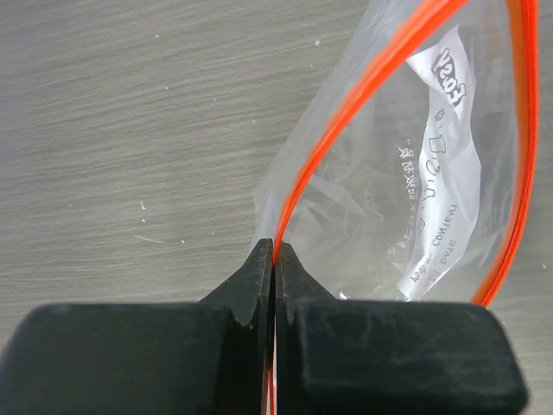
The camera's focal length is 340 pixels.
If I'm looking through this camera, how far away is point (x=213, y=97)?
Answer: 39.2 centimeters or so.
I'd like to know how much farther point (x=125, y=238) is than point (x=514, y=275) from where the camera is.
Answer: By about 8.4 centimeters.
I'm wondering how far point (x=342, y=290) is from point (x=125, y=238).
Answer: Around 25.2 centimeters.
